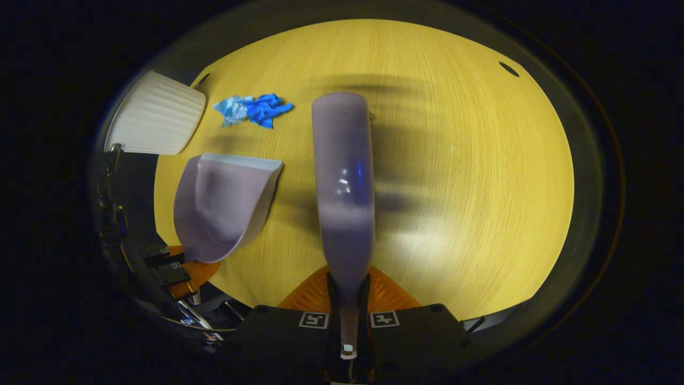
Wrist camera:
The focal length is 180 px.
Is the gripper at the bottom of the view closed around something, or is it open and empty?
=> It is closed around the handle of a purple object.
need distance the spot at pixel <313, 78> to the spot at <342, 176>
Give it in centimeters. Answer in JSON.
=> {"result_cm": 21.1}
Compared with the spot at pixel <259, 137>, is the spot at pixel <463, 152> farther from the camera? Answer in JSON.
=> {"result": false}
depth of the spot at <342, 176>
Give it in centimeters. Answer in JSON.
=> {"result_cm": 8.9}
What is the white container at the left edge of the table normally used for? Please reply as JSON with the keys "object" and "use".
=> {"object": "white bin or basket", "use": "holding trash or other items"}
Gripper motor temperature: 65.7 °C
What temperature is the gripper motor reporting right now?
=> The gripper motor is reporting 65.7 °C.
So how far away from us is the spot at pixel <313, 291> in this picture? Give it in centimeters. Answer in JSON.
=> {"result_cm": 9.4}
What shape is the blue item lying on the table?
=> It has an irregular, crumpled shape with jagged edges.
